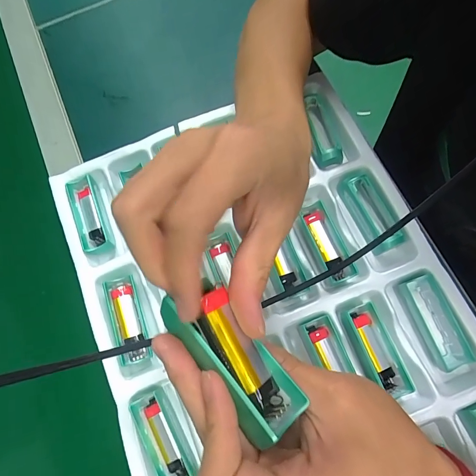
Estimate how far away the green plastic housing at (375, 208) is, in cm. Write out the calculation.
Opposite edges: (348, 174), (392, 248)
True span ≈ 8.5 cm
Span in the image = √((392 - 348)² + (248 - 174)²) = 86 px
Focal length ≈ 340 px
Distance = focal length · true span / span in the image = 340 · 8.5 / 86 = 33.6 cm
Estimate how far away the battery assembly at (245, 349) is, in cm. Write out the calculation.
Opposite edges: (207, 293), (279, 417)
True span ≈ 6.5 cm
Span in the image = √((279 - 207)² + (417 - 293)²) = 143 px
Distance = focal length · true span / span in the image = 340 · 6.5 / 143 = 15.5 cm
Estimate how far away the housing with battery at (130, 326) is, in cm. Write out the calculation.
Opposite edges: (117, 279), (136, 364)
True span ≈ 8.2 cm
Span in the image = √((136 - 117)² + (364 - 279)²) = 87 px
Distance = focal length · true span / span in the image = 340 · 8.2 / 87 = 32.0 cm
